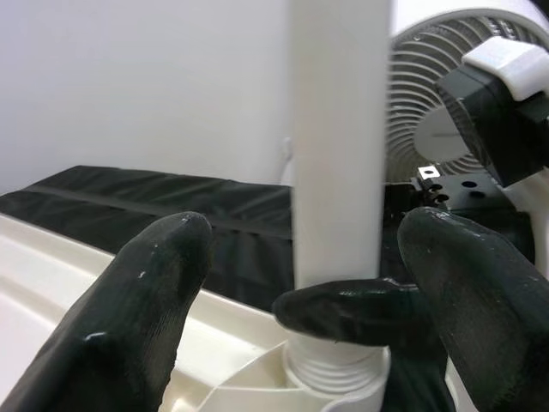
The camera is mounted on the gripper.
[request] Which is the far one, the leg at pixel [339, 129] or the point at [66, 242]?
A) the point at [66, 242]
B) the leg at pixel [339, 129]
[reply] A)
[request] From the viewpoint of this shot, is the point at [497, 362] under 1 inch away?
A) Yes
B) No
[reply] B)
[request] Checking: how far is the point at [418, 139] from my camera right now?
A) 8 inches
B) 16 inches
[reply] B)
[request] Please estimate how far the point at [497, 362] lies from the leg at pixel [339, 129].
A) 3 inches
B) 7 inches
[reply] A)
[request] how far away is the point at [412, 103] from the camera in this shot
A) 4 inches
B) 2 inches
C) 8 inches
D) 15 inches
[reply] D)
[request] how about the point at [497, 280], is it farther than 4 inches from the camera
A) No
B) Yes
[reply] A)
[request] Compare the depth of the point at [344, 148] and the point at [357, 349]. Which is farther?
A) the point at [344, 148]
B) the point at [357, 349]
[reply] B)
